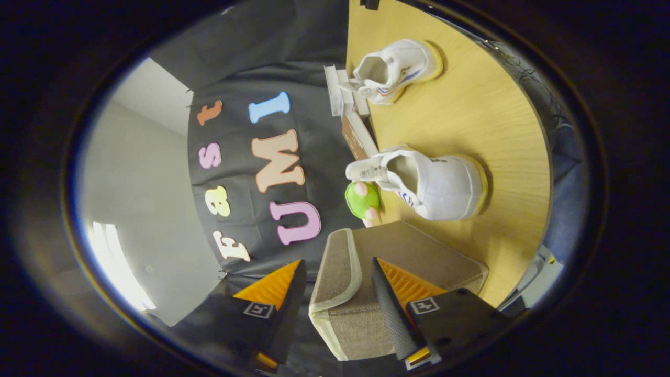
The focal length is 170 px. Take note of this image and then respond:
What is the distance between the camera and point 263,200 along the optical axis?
3.422 feet

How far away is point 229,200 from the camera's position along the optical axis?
104.5 cm

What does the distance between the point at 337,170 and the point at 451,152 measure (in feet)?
2.834

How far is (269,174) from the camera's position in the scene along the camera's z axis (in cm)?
101.5

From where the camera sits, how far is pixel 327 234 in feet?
3.561

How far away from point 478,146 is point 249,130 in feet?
3.916

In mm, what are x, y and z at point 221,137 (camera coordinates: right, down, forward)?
(-851, -476, 959)

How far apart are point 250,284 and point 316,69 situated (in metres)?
1.803

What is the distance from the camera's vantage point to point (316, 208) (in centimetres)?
105.9

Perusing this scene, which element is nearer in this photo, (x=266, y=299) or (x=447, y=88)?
(x=266, y=299)

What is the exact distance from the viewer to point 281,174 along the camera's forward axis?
3.332 feet

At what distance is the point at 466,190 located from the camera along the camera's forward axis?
12.8cm

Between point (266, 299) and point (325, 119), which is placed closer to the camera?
point (266, 299)

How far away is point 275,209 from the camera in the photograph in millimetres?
1053

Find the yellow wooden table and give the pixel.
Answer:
(487, 120)

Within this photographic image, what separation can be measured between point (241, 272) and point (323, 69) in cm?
185.4

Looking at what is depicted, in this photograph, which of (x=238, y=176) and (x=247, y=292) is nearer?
(x=247, y=292)

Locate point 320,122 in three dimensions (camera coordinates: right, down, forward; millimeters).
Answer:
(-111, -504, 942)
